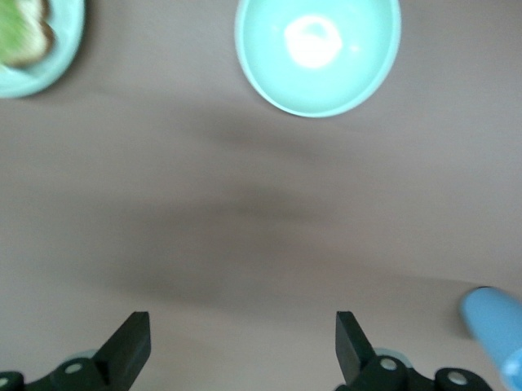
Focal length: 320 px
Is the plate at (19, 81) higher or lower than the gripper's aim point in the wrist camera, and by what distance?
Answer:
Up: 16.9 centimeters.
Is the green bowl at (316, 57) higher or lower than the gripper's aim point in the wrist camera, and by what distance?
Answer:
Up: 18.9 centimeters.
Should the TCP slide left or right to align with the plate at (19, 81)?
Answer:
Left.
How far apart are the jaw tips and the blue cup at (492, 313)?
Answer:
35.3 centimeters.
Determine the axial distance between the fingertips and the plate at (19, 81).
Answer:
17.4 centimeters.
How far apart sideways are the gripper tips and the green bowl at (316, 57), and in what direction?
Answer:
Right: 6.2 centimeters.
